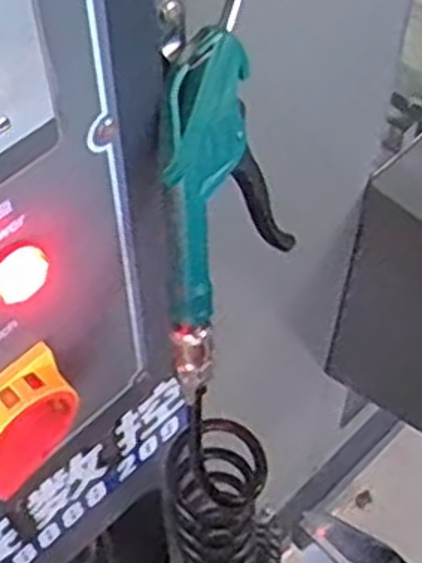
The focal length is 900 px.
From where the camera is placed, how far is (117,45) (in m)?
0.366

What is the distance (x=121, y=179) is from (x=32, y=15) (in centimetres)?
13.2

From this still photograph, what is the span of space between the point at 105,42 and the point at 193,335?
0.174m

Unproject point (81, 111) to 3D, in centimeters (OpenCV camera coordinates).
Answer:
(-5.7, -7.4, 38.4)

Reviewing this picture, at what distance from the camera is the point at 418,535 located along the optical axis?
1605 mm

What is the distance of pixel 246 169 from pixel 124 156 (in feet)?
0.234

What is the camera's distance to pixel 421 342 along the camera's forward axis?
89.9 cm

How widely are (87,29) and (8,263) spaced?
118 millimetres

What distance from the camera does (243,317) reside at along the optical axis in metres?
1.360

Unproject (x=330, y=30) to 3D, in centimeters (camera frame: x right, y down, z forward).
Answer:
(9.6, -20.2, 71.3)

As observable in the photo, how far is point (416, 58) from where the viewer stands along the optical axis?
867mm

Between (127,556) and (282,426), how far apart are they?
53.7 cm

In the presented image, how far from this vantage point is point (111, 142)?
1.334 ft

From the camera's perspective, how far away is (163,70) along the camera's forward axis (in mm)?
415

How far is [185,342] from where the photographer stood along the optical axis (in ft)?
1.564

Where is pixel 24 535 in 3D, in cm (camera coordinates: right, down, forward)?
(-13.5, 18.1, 66.2)

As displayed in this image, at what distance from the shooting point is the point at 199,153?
17.05 inches
